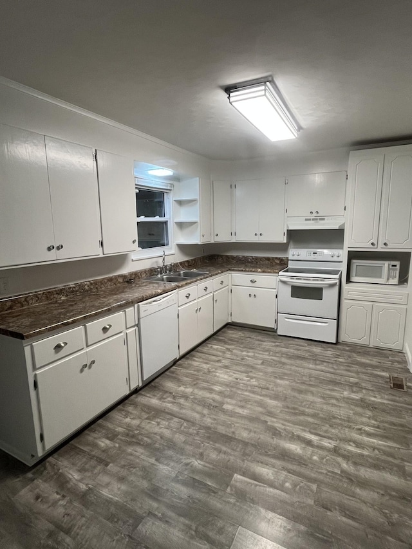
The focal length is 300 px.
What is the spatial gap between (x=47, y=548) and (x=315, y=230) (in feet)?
13.5

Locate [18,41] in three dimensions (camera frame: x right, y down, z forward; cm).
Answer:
(-94, -117, 149)

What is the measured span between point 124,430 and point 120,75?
7.99 feet

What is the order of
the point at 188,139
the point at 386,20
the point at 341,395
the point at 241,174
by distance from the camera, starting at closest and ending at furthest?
the point at 386,20 → the point at 341,395 → the point at 188,139 → the point at 241,174

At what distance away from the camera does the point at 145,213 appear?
3721mm

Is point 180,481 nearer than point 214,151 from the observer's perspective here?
Yes

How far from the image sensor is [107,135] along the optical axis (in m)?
2.66

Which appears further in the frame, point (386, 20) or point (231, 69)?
point (231, 69)

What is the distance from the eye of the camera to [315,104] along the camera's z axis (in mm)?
2311

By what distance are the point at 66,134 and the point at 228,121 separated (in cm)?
137

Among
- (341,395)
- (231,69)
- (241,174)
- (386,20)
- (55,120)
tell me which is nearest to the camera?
(386,20)

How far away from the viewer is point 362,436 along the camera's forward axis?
6.97 feet

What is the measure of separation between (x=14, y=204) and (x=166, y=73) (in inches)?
50.0

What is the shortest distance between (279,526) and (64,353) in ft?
5.14

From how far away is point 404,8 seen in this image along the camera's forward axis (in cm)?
127

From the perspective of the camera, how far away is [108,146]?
269 centimetres

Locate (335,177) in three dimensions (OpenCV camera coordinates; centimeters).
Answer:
(167, -126, 382)

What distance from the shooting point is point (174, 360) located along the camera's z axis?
3266 millimetres

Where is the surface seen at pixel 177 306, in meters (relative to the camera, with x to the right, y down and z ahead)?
(-0.31, 0.34, 3.15)

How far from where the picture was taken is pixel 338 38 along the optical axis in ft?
4.87

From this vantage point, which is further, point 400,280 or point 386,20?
point 400,280

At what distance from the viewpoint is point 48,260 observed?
2.14m

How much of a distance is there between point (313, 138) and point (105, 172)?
7.47ft
